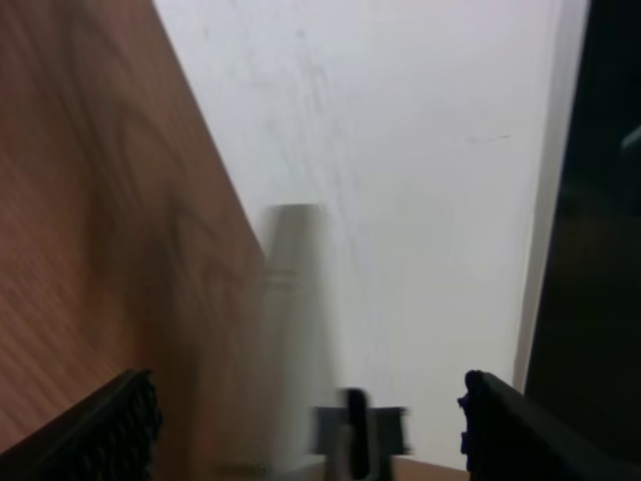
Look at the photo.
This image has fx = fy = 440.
how much farther the spot at (211, 354) is than the spot at (116, 462): 463 mm
more remote of the spot at (19, 305) and the spot at (542, 177): The spot at (542, 177)
the spot at (460, 143) depth estimate: 442 mm
